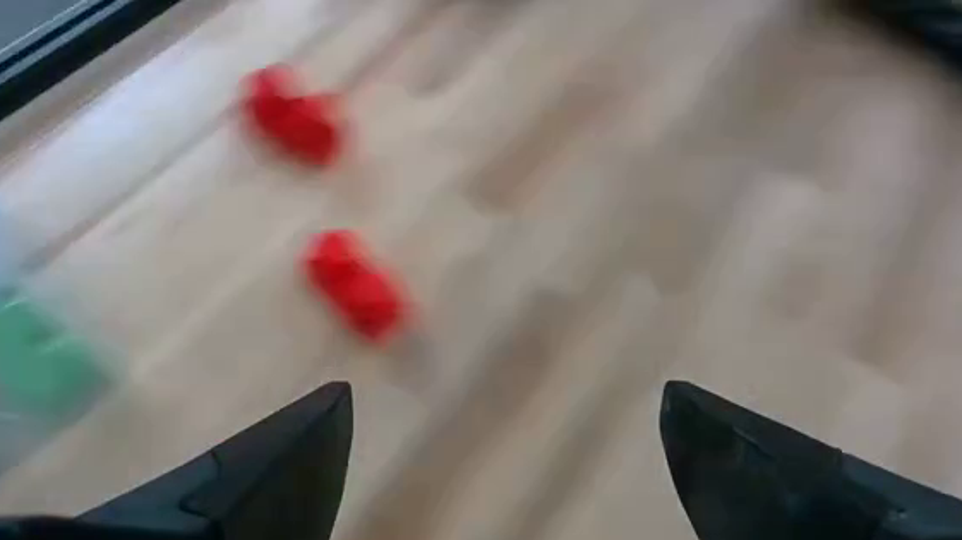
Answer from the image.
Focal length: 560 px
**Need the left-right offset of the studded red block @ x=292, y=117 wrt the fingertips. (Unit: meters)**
Left: 0.113 meters

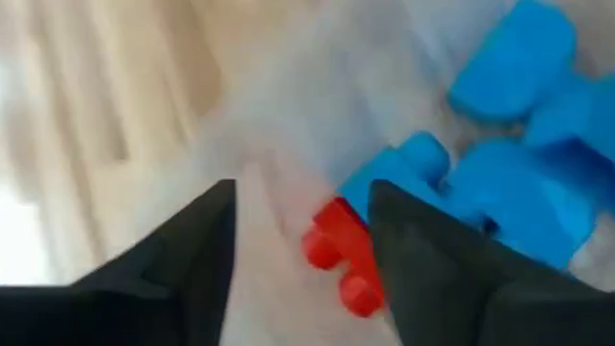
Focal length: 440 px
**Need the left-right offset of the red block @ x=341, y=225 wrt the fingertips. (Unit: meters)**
Right: 0.026 meters

